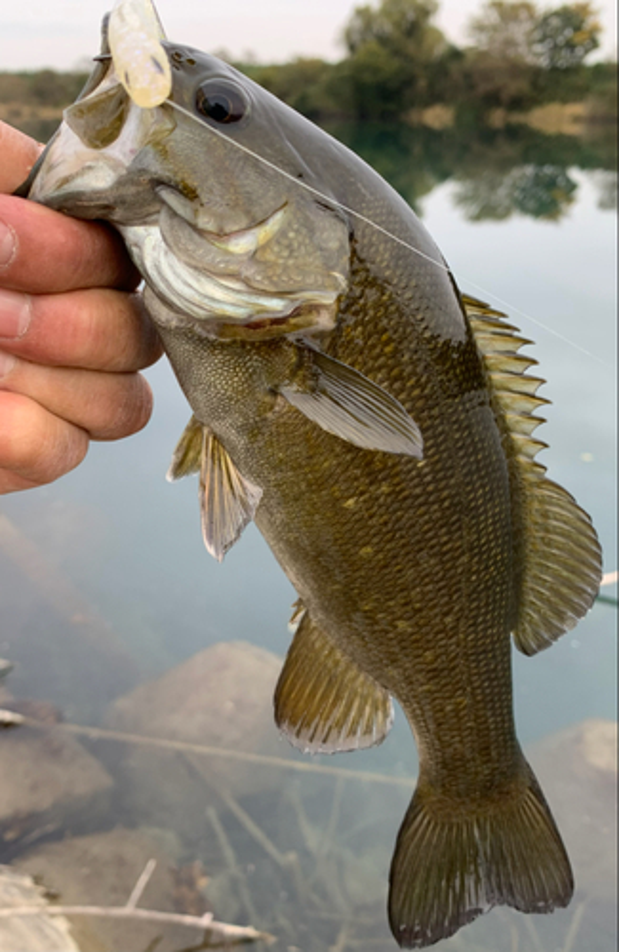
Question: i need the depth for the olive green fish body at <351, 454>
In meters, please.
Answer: 0.236 meters

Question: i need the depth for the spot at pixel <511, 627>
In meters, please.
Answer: 0.275 meters

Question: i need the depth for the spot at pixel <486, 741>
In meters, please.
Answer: 0.287 meters

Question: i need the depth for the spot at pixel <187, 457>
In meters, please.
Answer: 0.257 meters

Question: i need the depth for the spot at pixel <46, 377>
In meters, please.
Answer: 0.237 meters

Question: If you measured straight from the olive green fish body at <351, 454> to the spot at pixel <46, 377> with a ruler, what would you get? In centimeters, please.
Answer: 7.4 centimeters

